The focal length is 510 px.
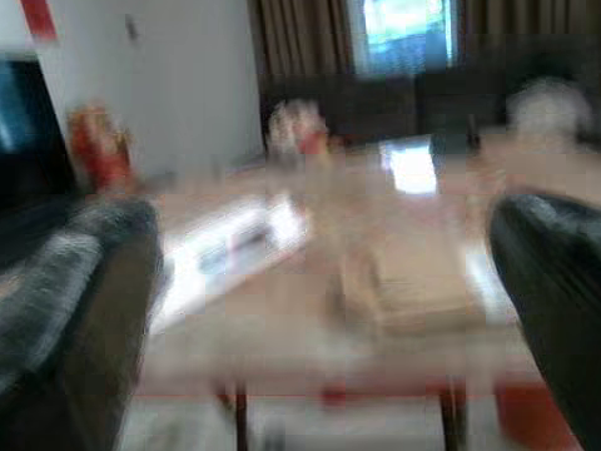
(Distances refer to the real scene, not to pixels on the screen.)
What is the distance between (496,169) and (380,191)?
0.178m

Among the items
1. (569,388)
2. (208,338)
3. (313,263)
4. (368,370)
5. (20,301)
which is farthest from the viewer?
(313,263)

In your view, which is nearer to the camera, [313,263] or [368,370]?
[368,370]

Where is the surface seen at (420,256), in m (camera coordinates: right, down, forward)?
(0.106, 0.028, 0.460)

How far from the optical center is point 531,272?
86 millimetres

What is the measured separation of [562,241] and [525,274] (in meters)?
0.013

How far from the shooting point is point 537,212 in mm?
86

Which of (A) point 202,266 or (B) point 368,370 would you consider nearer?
(B) point 368,370

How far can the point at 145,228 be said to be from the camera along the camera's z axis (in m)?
0.087

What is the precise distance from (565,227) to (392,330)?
0.291m

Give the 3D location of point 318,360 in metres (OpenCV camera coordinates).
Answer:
(0.012, 0.098, 0.365)

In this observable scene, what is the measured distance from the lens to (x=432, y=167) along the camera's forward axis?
2.816ft

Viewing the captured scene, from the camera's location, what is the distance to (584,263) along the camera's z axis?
0.073 m

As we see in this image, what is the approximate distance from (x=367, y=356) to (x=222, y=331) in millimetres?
144

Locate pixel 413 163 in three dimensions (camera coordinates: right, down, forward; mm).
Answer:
(195, -107, 904)

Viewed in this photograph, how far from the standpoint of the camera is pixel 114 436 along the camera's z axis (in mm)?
70

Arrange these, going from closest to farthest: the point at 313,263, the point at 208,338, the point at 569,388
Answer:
the point at 569,388
the point at 208,338
the point at 313,263

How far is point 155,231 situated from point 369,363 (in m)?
0.278

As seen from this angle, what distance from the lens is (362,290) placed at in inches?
16.68

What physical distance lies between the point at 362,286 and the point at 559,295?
35.5cm

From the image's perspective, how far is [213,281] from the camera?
1.784 feet

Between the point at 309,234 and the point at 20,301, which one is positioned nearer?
the point at 20,301

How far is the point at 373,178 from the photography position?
2.836ft
